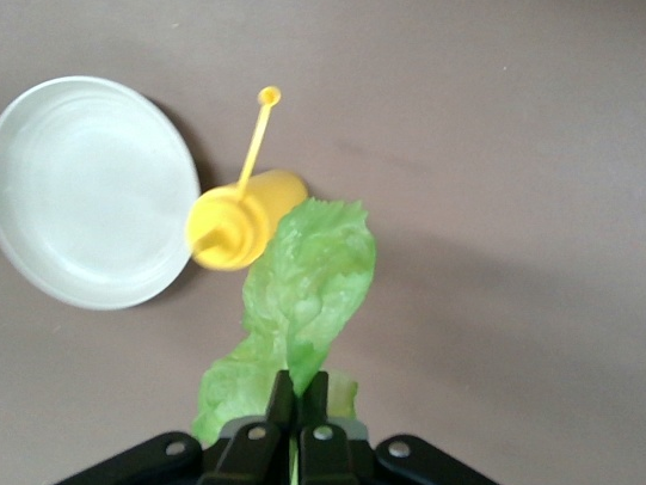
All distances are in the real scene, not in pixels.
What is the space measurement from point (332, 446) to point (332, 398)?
1.32 inches

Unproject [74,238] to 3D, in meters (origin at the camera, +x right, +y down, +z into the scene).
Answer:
(-0.227, -0.004, 0.425)

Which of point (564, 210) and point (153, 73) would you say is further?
point (153, 73)

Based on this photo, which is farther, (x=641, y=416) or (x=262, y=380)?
(x=641, y=416)

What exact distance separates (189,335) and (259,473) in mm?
356

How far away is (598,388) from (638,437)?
0.06 metres

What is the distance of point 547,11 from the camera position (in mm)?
331

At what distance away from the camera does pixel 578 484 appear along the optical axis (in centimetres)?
41.2

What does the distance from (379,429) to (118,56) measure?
401mm

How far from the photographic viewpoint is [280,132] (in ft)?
1.25

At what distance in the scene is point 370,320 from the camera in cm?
40.6

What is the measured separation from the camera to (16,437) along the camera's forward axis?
0.50 metres

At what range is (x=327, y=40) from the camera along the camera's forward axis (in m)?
0.36

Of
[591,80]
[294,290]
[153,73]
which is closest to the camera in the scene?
[294,290]

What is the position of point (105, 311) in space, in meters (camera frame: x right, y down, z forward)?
(-0.208, 0.065, 0.446)

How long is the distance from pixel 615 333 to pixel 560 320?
0.151ft

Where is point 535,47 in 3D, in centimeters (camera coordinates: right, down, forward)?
(16.0, -14.7, 33.8)

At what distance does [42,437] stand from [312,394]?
1.582ft

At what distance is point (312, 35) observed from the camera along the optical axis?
1.182 ft

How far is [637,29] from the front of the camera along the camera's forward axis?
0.33 meters

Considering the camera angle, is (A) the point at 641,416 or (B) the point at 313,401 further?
(A) the point at 641,416

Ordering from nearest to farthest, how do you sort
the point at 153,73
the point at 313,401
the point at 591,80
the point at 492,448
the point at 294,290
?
the point at 313,401, the point at 294,290, the point at 591,80, the point at 153,73, the point at 492,448

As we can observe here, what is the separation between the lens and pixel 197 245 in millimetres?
245
